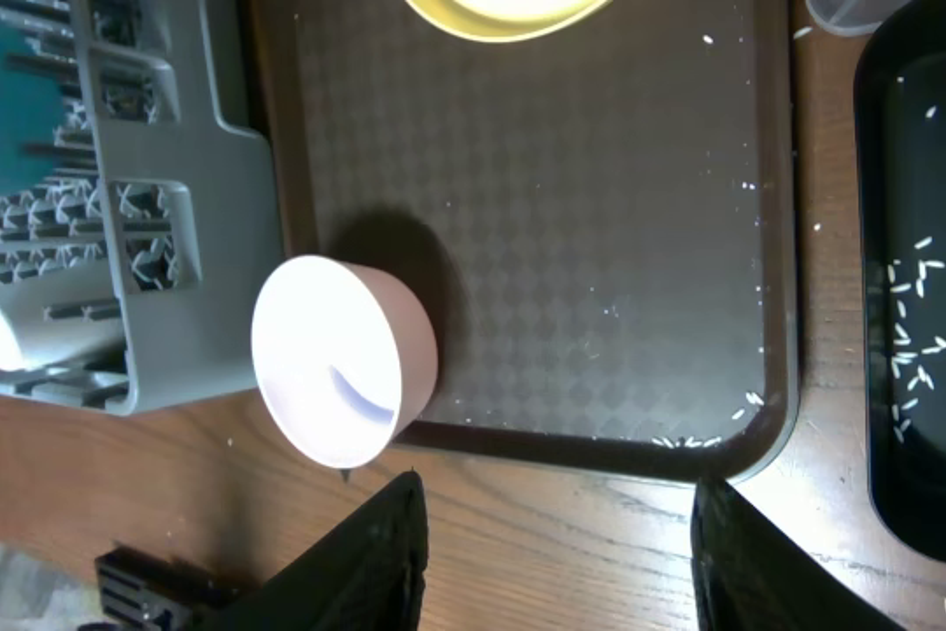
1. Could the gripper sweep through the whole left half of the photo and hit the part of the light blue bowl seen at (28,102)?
yes
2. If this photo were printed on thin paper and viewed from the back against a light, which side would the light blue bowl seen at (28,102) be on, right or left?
right
